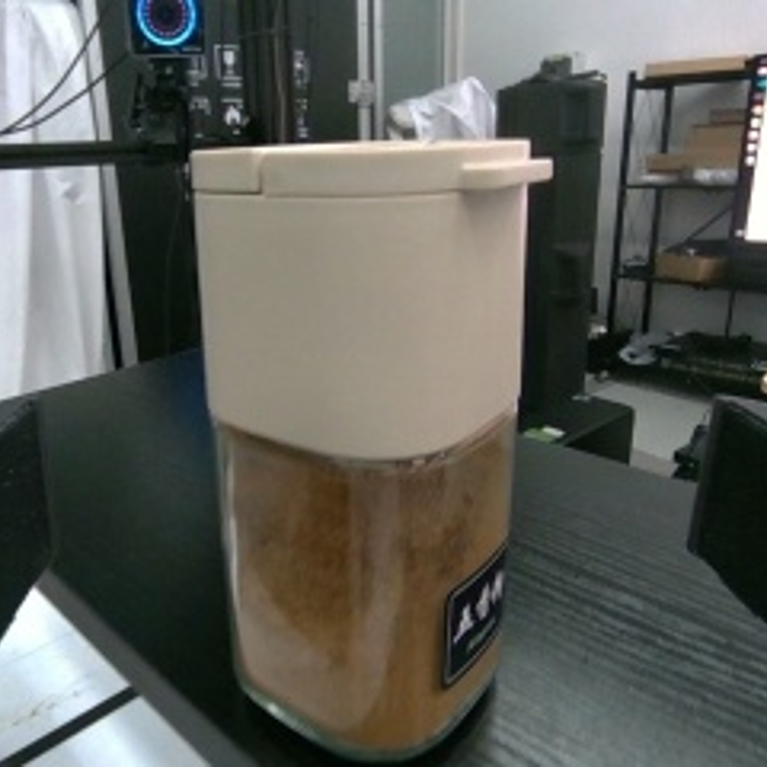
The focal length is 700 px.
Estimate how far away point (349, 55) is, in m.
2.310
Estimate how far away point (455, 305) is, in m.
0.120
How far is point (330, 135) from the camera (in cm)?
231.2
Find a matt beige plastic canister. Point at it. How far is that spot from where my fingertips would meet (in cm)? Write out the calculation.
Where the fingertips would meet: pixel (361, 422), depth ≈ 11.2 cm
Matt beige plastic canister: pixel (359, 234), depth ≈ 11.4 cm
Ahead = object depth - fingertip depth = 11.4 - 11.2 = 0.2 cm
Right of the fingertips ≈ 0.0 cm
Down from the fingertips ≈ -3.1 cm
Distance = √(ahead² + right² + down²) = √(0.2² + 0.0² + (-3.1)²) = 3.1 cm
